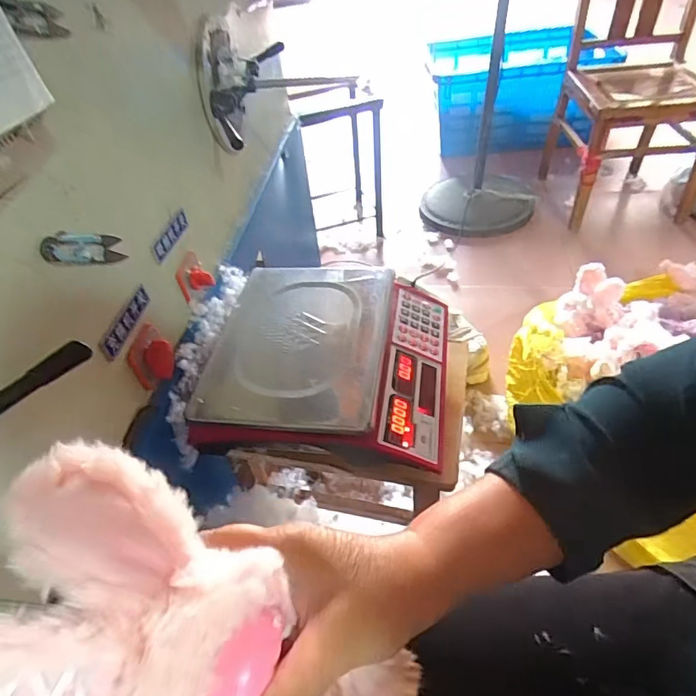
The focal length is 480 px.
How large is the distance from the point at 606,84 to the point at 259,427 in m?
1.639

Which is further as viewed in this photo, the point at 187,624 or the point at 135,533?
the point at 135,533

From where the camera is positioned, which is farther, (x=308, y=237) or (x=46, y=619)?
(x=308, y=237)

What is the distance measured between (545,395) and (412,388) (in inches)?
15.84

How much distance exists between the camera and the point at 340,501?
744 mm

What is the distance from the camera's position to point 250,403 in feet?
1.864

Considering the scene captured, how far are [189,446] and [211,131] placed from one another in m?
0.471

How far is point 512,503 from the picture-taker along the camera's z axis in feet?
0.892

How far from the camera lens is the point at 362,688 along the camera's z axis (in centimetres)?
23.7

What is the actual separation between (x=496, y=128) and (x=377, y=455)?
182.6 centimetres

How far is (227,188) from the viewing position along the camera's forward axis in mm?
800

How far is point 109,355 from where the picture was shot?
50.2cm

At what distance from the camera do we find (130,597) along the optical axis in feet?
0.661

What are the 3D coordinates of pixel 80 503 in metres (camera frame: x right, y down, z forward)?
(-0.118, 0.069, 0.211)

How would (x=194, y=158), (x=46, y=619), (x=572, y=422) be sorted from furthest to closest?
(x=194, y=158)
(x=572, y=422)
(x=46, y=619)

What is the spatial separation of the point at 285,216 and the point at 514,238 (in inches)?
31.99

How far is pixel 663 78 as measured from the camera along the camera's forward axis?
61.03 inches

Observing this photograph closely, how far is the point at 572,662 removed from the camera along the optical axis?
0.336 m

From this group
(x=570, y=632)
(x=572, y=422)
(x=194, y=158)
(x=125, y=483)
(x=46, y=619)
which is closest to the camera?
(x=46, y=619)

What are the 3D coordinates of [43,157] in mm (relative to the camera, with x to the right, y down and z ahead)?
(-259, -162, 407)

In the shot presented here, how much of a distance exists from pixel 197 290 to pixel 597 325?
38.95 inches

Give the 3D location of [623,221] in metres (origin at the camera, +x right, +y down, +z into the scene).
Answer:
(1.052, -0.485, 1.827)

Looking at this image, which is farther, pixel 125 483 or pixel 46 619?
pixel 125 483
